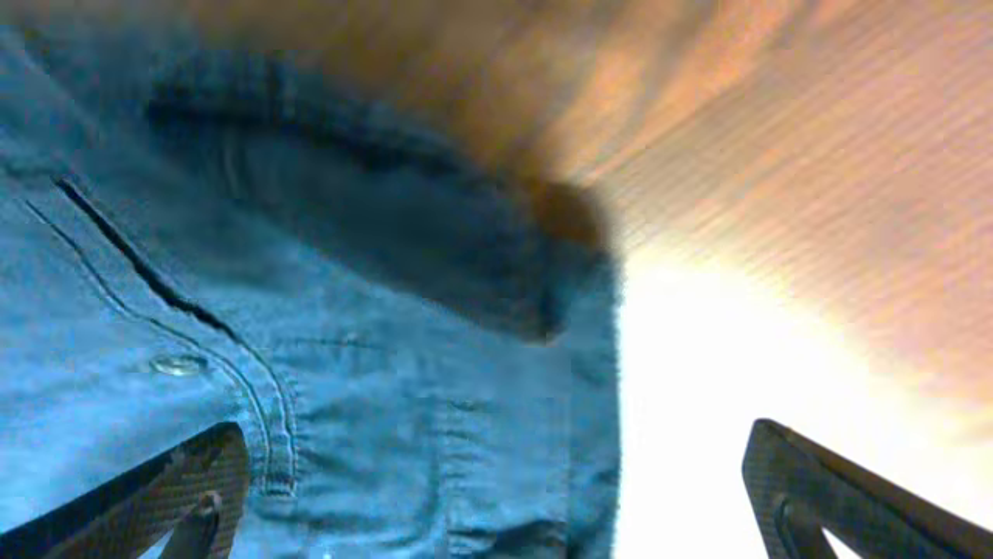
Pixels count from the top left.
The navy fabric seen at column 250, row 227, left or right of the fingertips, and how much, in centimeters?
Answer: 8.5 cm left
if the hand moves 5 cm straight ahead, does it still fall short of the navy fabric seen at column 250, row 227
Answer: yes
